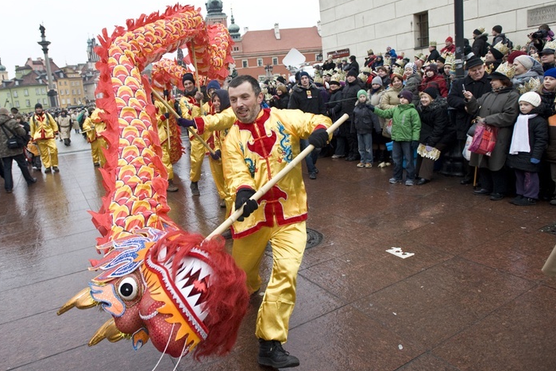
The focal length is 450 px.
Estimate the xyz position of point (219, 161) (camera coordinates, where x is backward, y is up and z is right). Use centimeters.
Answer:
(-661, 35, -86)

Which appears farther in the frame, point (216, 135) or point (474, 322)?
point (216, 135)

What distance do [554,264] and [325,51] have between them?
733 inches

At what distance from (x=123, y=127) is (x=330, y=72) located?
498 inches

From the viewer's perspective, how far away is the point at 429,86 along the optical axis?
795cm

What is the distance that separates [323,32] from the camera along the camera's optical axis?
779 inches

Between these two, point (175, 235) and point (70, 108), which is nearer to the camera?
point (175, 235)

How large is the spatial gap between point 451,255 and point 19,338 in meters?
4.09

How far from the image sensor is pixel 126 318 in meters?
2.25

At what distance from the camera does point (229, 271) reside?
89.6 inches

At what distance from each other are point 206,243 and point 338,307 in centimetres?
183

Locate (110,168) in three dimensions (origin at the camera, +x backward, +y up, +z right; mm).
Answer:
(-3283, 128, -1234)

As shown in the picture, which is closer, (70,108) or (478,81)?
(478,81)

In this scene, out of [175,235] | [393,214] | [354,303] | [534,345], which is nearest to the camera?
[175,235]

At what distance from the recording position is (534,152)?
5.89 m

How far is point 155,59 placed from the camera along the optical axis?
4.39m

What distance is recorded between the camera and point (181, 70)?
7.72 metres

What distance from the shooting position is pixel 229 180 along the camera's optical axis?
3.30 metres

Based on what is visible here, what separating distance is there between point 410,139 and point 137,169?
543 cm

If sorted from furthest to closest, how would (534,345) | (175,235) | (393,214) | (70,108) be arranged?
1. (70,108)
2. (393,214)
3. (534,345)
4. (175,235)

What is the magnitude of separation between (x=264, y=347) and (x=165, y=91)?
5.70 m

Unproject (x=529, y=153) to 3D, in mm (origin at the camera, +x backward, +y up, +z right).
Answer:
(-5939, 419, 3317)

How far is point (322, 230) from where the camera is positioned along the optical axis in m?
5.72
